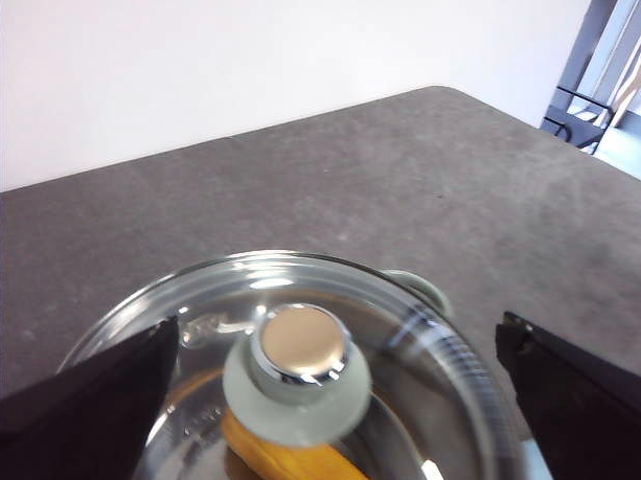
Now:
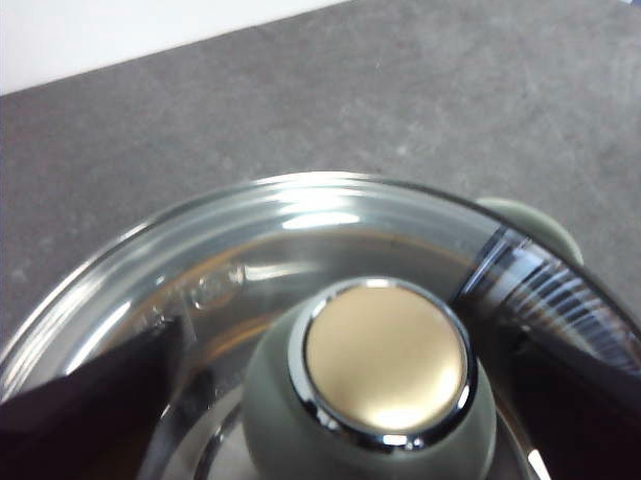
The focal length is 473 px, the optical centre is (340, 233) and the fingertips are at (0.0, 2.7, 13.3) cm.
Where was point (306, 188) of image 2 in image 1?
[265, 260]
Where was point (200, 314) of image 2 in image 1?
[185, 350]
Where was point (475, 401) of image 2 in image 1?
[350, 364]
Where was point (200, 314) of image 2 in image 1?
[185, 350]
